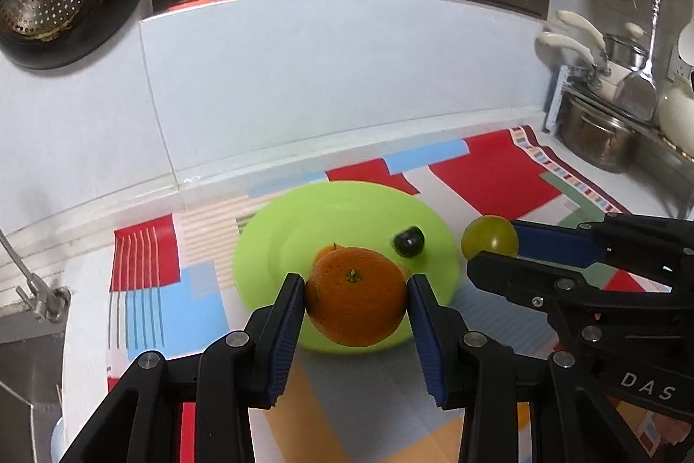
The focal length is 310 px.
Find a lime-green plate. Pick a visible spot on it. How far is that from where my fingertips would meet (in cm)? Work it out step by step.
Where the fingertips would meet: at (354, 283), depth: about 13.1 cm
Lime-green plate: at (308, 224), depth: about 33.6 cm
Ahead = object depth - fingertip depth = 33.6 - 13.1 = 20.5 cm
Right of the fingertips: about -5.1 cm
Down from the fingertips: about -1.2 cm
Straight-line distance = sqrt(ahead^2 + right^2 + down^2) = sqrt(20.5^2 + (-5.1)^2 + (-1.2)^2) = 21.2 cm
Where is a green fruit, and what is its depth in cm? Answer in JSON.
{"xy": [489, 236], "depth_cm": 14.1}
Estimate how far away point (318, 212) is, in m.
0.349
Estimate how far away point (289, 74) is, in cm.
32.4
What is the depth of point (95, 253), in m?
0.289
